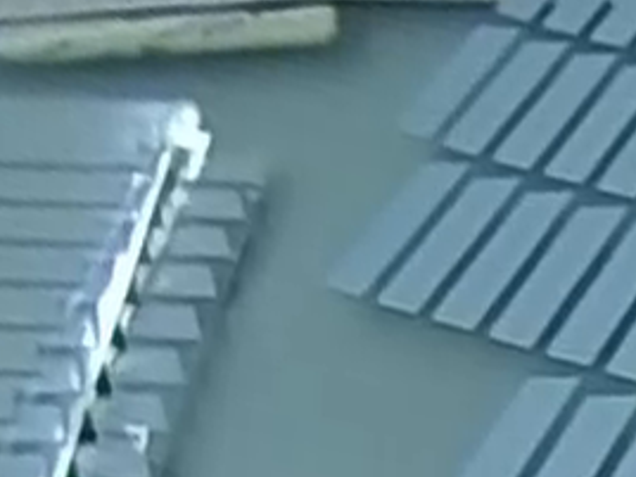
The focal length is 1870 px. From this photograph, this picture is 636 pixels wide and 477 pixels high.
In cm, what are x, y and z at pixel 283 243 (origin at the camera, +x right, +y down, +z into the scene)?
(-0.7, 0.1, 36.8)

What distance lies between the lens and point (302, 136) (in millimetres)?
384

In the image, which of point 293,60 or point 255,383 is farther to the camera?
point 293,60

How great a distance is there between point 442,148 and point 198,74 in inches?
2.38

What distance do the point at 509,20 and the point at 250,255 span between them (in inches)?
3.32

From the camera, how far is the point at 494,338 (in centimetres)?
33.3

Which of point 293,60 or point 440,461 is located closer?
point 440,461

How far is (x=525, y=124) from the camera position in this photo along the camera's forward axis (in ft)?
1.23

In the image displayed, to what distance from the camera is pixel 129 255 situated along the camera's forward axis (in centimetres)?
36.5

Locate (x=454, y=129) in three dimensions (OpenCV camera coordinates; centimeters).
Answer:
(2.7, -2.2, 37.6)

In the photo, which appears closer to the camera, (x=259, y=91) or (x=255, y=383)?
(x=255, y=383)

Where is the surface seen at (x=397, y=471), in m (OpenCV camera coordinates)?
(0.013, 0.038, 0.311)

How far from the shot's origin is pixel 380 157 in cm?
37.6

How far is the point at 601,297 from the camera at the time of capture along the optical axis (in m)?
0.33

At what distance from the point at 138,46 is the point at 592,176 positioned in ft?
0.36

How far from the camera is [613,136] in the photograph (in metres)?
0.37

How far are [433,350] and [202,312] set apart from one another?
0.05m

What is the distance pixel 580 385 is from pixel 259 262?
76mm

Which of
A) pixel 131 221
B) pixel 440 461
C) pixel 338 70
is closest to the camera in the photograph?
pixel 440 461

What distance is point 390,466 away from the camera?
0.31 metres

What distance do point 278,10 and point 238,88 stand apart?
2.8 centimetres

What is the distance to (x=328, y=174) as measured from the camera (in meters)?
0.38

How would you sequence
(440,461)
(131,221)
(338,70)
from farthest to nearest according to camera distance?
1. (338,70)
2. (131,221)
3. (440,461)
